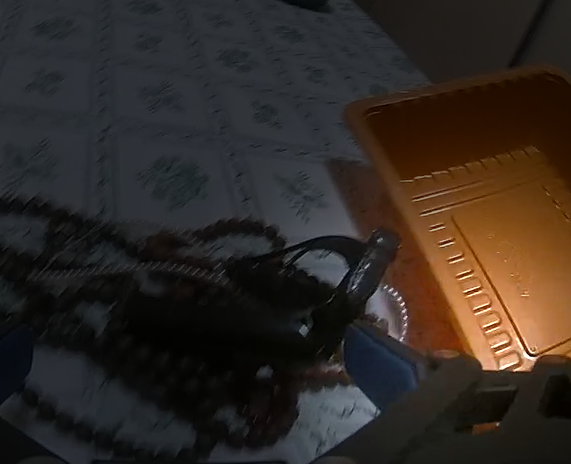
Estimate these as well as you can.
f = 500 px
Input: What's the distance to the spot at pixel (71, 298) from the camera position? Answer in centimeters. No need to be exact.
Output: approx. 20 centimeters
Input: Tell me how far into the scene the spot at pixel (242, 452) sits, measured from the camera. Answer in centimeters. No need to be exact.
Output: approx. 19 centimeters
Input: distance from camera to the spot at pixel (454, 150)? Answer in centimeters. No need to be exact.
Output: approx. 39 centimeters
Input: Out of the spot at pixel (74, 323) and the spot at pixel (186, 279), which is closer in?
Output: the spot at pixel (74, 323)
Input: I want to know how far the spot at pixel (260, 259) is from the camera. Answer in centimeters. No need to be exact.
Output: approx. 24 centimeters
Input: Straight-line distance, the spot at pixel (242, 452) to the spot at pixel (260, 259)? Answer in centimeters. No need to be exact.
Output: approx. 9 centimeters
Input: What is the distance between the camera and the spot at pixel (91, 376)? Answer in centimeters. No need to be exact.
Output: approx. 19 centimeters
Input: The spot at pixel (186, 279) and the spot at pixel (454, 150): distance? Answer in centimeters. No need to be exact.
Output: approx. 25 centimeters
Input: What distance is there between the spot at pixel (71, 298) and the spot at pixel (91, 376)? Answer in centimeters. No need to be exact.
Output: approx. 4 centimeters
